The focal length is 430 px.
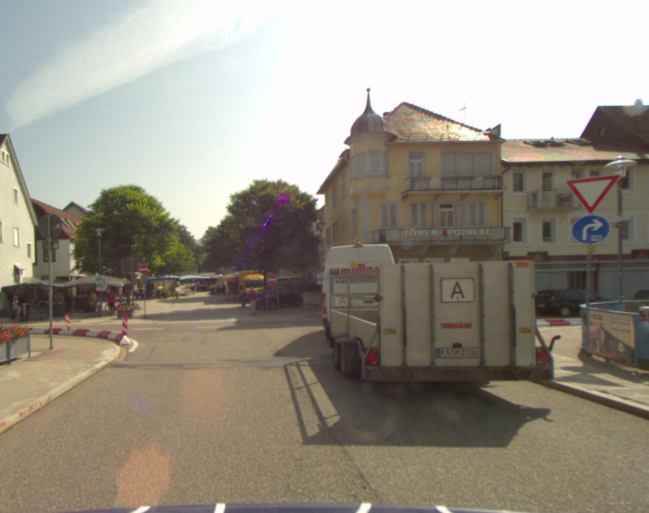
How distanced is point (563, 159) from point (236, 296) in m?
27.2

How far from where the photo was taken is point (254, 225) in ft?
100.0

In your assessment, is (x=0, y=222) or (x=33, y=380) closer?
(x=33, y=380)

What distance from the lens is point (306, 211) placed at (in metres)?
32.7

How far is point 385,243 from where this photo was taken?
2806 centimetres

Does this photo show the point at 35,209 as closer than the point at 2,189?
No

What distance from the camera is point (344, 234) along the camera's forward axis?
34255 millimetres

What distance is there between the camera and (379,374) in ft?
18.2

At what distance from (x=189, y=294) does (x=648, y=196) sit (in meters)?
43.4

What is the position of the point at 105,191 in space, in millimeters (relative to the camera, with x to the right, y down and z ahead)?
(-17089, -5189, 30889)

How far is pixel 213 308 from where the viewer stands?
31.8 metres

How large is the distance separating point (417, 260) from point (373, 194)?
503 centimetres

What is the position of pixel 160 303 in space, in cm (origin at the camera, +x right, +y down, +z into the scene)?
(-1561, 438, 3819)

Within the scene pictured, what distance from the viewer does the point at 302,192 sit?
34399 millimetres

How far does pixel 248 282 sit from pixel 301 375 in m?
31.3

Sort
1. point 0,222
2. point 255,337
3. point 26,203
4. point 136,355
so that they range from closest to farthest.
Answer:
point 136,355
point 255,337
point 0,222
point 26,203

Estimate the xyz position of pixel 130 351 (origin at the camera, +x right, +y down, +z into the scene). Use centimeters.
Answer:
(-539, 261, 1087)

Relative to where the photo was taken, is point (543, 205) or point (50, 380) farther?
point (543, 205)

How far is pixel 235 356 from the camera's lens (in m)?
10.1

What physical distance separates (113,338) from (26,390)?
795 cm

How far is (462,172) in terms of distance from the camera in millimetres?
30376

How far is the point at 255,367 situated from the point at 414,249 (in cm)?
2167

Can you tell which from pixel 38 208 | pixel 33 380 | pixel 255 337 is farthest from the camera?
pixel 38 208
